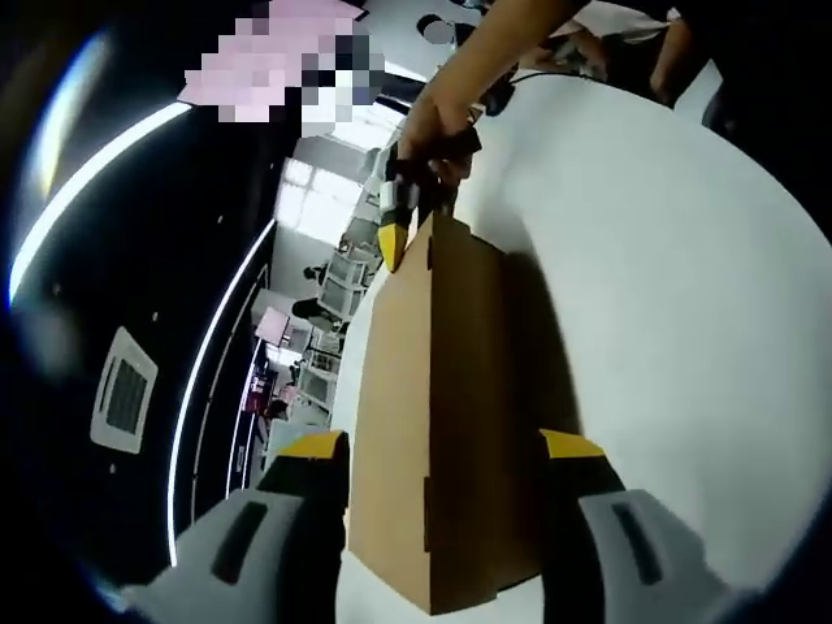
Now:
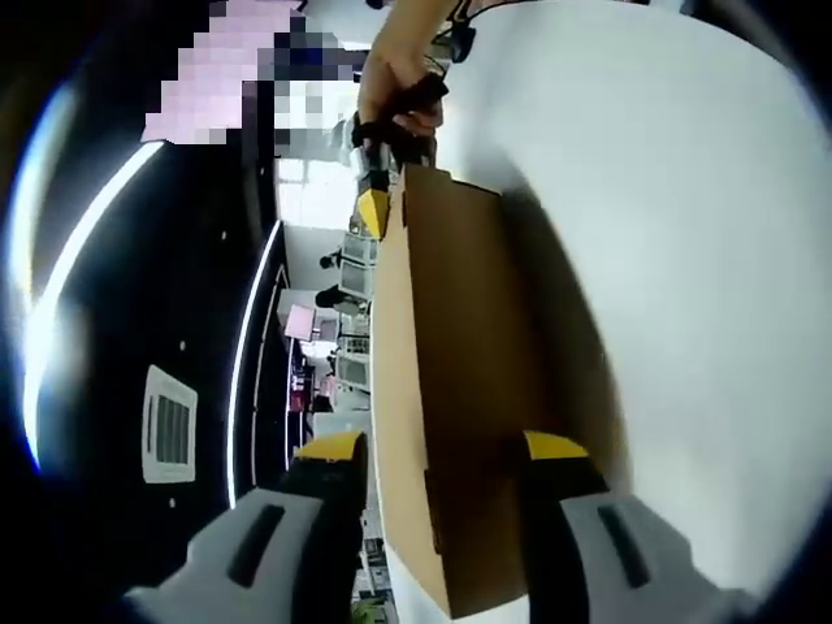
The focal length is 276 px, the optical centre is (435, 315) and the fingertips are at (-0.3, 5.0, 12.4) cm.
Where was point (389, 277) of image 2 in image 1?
[396, 308]
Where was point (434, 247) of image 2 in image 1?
[452, 293]
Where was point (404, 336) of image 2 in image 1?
[413, 366]
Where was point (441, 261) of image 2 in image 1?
[453, 308]
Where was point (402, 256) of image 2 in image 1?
[421, 295]
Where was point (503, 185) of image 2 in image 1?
[510, 246]
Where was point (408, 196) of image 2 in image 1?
[435, 242]
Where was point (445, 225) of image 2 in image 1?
[460, 276]
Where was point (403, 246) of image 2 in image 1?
[424, 286]
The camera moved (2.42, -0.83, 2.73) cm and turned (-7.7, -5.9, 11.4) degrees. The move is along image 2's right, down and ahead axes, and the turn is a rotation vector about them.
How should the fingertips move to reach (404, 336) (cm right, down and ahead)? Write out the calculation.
Same point in image 1: (413, 366)
Lens distortion: small
With the camera's turn undone = (413, 366) rotated by (7.7, 5.9, -11.4) degrees = (448, 329)
Shift in x = 448 − 404 = 44 px
Pixels from centre = 448 − 435 = 13 px
Depth = (focal length × move right − pixels from centre × move ahead) / shift = (276 × 2.42 − 13 × 2.73) / 44 = (667.92 − 35.49) / 44 = 632.43 / 44 = 14.4 cm
Right of the camera = (x − centre x) × depth / focal length = (404 − 435) × 14.4 / 276 = -1.6 cm
Down from the camera = (y − centre y) × depth / focal length = (336 − 315) × 14.4 / 276 = 1.1 cm
Offset = (right, down, depth) − fingertips = (-1.6, 1.1, 14.4) − (-0.3, 5.0, 12.4) = (-1.3, -3.9, 2.0) cm
Between the fingers? no
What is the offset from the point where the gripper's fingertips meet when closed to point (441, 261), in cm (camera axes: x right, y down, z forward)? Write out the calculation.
Same point in image 1: (453, 308)
Lens distortion: small
With the camera's turn undone = (453, 308) rotated by (7.7, 5.9, -11.4) degrees = (477, 264)
Shift in x = 477 − 441 = 36 px
Pixels from centre = 477 − 435 = 42 px
Depth = (focal length × move right − pixels from centre × move ahead) / shift = (276 × 2.42 − 42 × 2.73) / 36 = (667.92 − 114.66) / 36 = 553.26 / 36 = 15.4 cm
Right of the camera = (x − centre x) × depth / focal length = (441 − 435) × 15.4 / 276 = 0.3 cm
Down from the camera = (y − centre y) × depth / focal length = (261 − 315) × 15.4 / 276 = -3.0 cm
Offset = (right, down, depth) − fingertips = (0.3, -3.0, 15.4) − (-0.3, 5.0, 12.4) = (0.6, -8.0, 3.0) cm
Between the fingers? no
